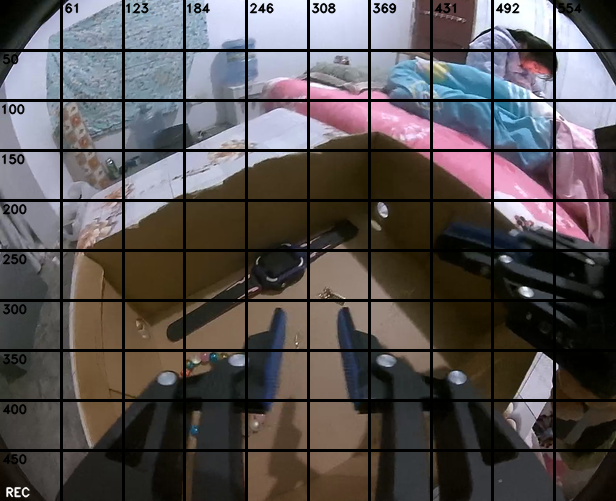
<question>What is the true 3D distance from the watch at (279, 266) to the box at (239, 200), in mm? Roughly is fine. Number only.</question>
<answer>75</answer>
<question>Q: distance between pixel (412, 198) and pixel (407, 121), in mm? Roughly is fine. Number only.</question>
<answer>355</answer>
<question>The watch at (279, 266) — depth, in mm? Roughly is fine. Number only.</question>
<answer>226</answer>
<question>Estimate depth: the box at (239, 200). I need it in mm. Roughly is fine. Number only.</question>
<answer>182</answer>
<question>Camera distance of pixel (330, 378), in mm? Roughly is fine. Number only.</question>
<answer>176</answer>
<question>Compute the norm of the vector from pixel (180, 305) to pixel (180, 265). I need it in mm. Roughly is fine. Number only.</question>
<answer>53</answer>
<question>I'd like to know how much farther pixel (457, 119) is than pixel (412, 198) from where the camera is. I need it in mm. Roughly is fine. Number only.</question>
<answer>222</answer>
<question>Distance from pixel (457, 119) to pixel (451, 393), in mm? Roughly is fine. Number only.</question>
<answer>640</answer>
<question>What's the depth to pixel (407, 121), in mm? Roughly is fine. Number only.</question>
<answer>434</answer>
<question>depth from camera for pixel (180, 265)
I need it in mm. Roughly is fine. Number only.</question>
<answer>187</answer>
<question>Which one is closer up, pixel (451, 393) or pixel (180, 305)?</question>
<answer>pixel (451, 393)</answer>
